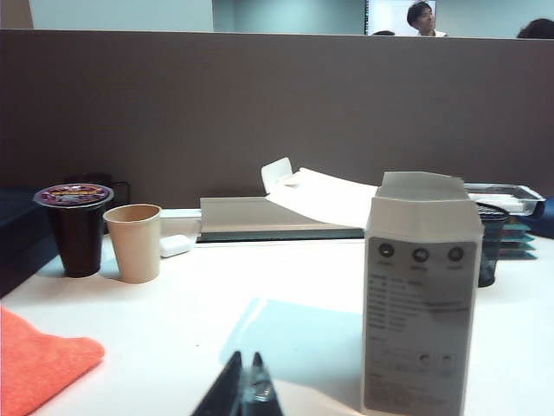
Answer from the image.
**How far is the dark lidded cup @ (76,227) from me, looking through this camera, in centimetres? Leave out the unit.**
52.1

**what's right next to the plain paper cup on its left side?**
a dark cup with a printed lid is next to it.

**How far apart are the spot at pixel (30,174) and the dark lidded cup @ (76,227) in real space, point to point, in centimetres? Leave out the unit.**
30.7

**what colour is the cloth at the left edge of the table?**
orangey red

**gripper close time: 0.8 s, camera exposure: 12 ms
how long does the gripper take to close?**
0.8 s

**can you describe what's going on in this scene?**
a gripper is pointing over a white desk with a couple of cups, a cloth, a carton and some papers or flat boxes on it. there's a dark partition behind the desk, and part of a person's head shows above it in the background.

